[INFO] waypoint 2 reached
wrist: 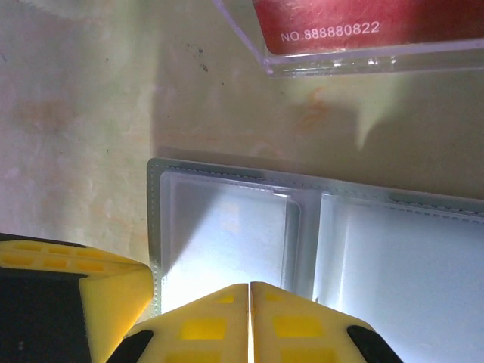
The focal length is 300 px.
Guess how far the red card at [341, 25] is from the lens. 0.078 m
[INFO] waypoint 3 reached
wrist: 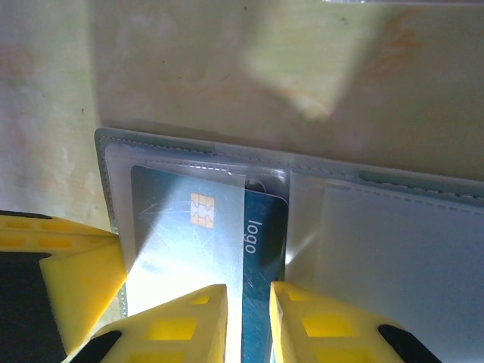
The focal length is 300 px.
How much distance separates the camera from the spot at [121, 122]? 0.114 m
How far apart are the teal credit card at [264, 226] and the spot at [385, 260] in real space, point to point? 0.034 m
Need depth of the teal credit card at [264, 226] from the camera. 0.088 m
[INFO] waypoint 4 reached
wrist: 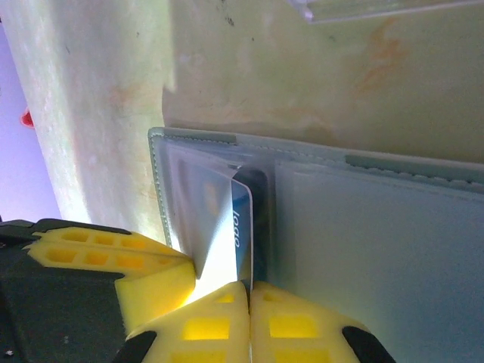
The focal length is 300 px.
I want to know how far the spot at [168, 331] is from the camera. 0.063 m
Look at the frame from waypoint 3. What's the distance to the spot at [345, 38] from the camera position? 0.068 m
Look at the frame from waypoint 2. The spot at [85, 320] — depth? 0.103 m
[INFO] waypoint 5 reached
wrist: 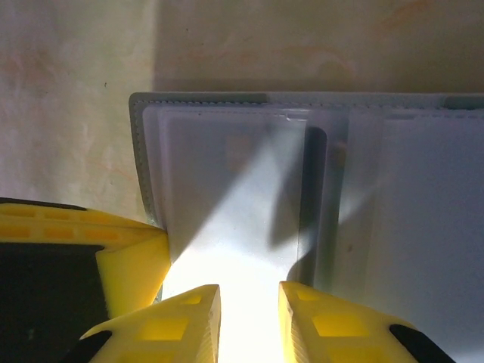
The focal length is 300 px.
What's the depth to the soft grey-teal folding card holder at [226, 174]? 0.099 m
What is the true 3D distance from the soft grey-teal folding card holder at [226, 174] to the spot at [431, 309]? 0.069 m
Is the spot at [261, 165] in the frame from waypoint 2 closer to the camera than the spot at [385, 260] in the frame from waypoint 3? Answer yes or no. no
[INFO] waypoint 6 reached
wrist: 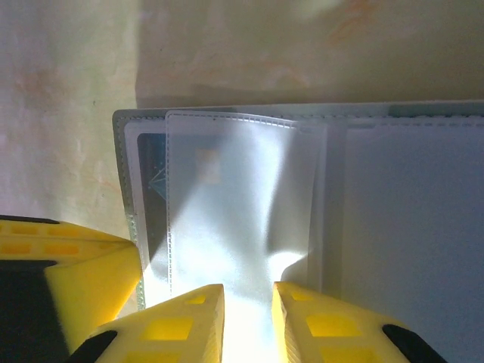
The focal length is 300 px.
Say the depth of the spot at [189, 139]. 0.096 m
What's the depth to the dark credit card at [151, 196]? 0.112 m
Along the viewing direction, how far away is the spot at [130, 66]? 0.118 m
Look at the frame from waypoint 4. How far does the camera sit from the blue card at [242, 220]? 0.095 m
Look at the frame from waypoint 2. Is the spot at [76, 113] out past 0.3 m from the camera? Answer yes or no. no
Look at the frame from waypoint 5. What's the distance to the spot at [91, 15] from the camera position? 0.124 m
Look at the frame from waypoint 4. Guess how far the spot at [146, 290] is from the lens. 0.108 m
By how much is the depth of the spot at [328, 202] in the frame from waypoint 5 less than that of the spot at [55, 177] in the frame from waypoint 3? 0.069 m
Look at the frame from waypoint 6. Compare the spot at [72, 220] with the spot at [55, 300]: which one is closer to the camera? the spot at [55, 300]
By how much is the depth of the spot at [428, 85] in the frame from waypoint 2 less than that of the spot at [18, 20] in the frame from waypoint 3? 0.047 m
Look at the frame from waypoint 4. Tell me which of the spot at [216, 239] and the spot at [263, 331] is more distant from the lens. the spot at [216, 239]
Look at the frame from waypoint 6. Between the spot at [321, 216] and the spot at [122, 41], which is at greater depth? the spot at [122, 41]
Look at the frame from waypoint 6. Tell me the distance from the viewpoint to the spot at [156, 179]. 0.109 m
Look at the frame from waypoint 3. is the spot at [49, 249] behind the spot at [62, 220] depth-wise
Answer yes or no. no
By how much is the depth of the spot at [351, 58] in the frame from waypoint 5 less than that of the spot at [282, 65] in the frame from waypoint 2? 0.026 m
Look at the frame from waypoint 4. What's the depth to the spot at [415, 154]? 0.061 m
